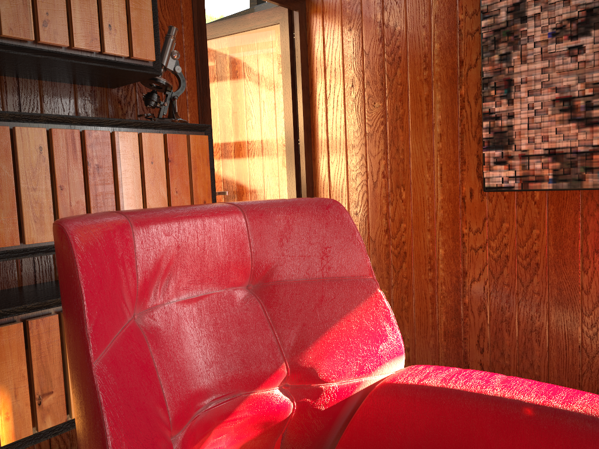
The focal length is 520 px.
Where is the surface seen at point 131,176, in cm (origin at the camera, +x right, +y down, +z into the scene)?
(-52, -15, 161)

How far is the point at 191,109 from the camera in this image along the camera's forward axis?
2.17 metres

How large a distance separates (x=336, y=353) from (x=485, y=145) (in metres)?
1.48

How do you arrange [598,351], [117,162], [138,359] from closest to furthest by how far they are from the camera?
[138,359]
[117,162]
[598,351]

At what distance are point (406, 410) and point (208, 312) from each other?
376 mm

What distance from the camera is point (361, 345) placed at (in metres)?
0.95

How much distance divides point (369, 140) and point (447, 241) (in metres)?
0.62

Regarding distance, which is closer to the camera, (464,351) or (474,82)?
(474,82)

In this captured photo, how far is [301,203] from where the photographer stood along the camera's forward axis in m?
0.99

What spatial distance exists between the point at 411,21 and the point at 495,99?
0.57 metres

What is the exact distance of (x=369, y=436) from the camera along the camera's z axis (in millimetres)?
922

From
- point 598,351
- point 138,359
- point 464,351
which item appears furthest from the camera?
point 464,351

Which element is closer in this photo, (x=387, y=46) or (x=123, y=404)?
(x=123, y=404)

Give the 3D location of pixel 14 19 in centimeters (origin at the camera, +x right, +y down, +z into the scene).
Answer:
(-74, -53, 134)

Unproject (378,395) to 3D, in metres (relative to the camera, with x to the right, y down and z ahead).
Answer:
(0.14, 0.30, 0.90)

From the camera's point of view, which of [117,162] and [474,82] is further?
[474,82]

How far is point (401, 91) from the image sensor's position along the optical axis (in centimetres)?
240

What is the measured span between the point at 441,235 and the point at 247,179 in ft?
3.82

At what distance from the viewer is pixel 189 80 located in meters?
2.16

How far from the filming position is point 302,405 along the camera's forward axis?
936mm

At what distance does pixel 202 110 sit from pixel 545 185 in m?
1.41

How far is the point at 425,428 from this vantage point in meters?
0.85

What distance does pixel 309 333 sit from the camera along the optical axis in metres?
0.95
